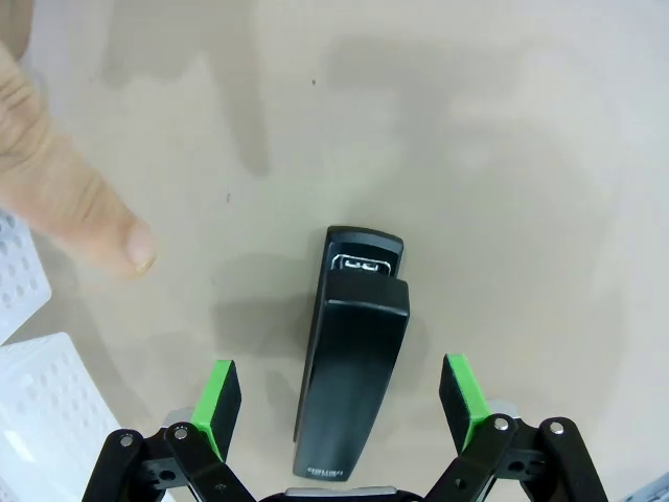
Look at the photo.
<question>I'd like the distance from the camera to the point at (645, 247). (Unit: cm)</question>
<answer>Depth: 15.9cm.</answer>
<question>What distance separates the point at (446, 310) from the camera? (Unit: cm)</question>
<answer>I'd say 17.1cm.</answer>
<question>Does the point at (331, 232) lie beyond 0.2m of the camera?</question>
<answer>No</answer>
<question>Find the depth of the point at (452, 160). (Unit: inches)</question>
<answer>Around 5.9in.</answer>
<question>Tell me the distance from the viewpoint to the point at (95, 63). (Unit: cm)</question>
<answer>Its depth is about 13.7cm.</answer>
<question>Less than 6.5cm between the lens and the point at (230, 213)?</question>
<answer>No</answer>
